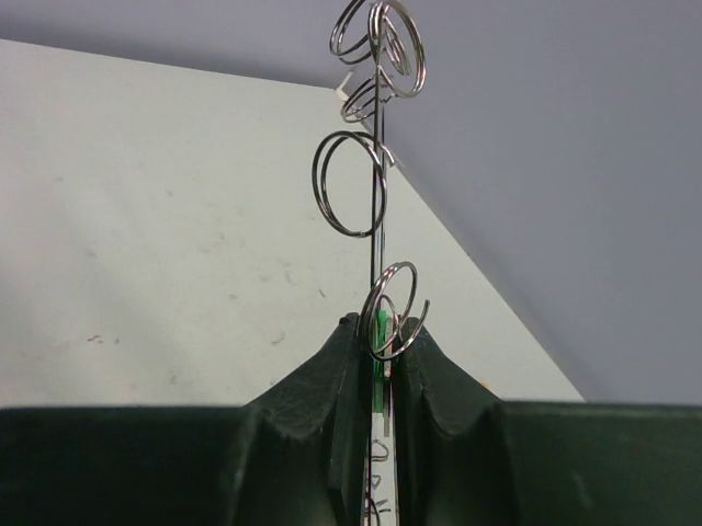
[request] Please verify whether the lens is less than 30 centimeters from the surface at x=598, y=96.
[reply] no
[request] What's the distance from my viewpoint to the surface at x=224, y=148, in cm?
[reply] 61.9 centimeters
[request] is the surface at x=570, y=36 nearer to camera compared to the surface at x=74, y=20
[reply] no
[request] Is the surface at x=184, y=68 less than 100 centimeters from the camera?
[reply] yes
